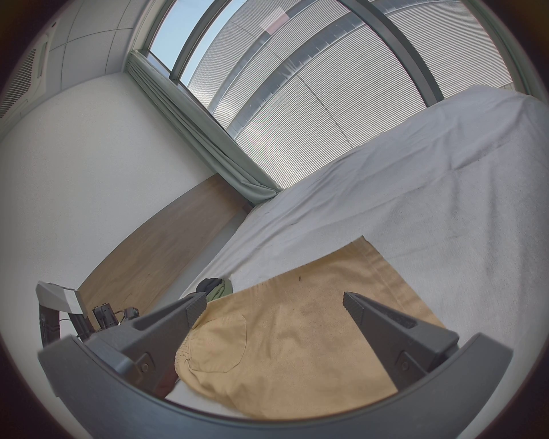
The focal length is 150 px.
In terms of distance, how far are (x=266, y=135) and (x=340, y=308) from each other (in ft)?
3.81

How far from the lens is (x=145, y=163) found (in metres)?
0.88

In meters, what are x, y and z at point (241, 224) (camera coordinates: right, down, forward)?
(-0.248, 0.040, 1.126)

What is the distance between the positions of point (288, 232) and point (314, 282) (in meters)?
0.26

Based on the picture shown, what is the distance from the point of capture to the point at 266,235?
596mm

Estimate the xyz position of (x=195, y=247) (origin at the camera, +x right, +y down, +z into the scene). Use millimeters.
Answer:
(-526, 188, 925)

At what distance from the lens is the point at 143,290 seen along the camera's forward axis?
61.3 centimetres

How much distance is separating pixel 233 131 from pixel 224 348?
1355 millimetres

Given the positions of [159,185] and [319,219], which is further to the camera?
[159,185]

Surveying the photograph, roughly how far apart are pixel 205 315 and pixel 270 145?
3.676ft

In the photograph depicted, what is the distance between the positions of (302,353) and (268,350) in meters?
0.06

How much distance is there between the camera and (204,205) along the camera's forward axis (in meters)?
1.09

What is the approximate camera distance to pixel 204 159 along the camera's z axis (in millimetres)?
1183

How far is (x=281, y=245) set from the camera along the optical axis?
1.491 ft

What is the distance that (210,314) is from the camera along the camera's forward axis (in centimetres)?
30.5

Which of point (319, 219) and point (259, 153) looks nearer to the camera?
point (319, 219)

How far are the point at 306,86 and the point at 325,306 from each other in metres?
1.16

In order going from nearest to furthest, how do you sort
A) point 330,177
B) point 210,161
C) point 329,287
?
point 329,287 → point 330,177 → point 210,161

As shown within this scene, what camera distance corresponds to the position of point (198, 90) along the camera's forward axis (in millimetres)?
1010

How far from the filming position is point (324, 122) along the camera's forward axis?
0.85 meters

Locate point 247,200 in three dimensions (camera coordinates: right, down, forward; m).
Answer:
(-0.244, -0.179, 1.377)

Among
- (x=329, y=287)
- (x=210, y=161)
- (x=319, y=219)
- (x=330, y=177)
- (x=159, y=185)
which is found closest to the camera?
(x=329, y=287)

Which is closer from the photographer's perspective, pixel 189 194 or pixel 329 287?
pixel 329 287
